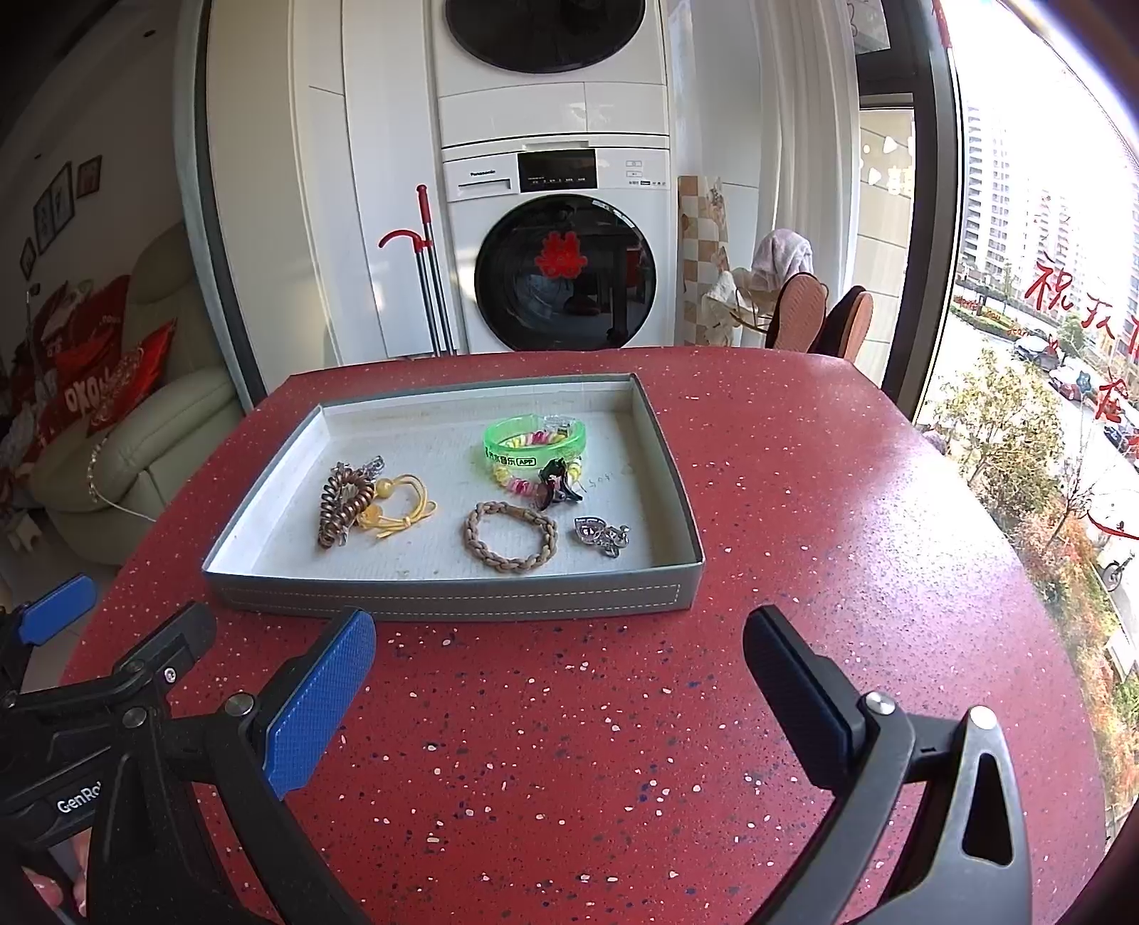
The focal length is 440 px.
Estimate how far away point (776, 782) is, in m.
0.137
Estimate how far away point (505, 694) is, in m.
0.184
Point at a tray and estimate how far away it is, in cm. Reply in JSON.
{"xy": [267, 563], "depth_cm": 25.1}
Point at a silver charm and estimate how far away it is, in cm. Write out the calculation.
Position in the image: (591, 531)
Endpoints: (575, 529), (628, 544)
Size in pixels = √((628 - 575)² + (544 - 529)²) = 55 px
Real size ≈ 3.2 cm
Distance = focal length × real size / size in pixels = 440 × 3.2 / 55 = 25.6 cm
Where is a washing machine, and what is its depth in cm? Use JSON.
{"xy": [563, 239], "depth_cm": 100.6}
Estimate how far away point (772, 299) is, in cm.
83.7
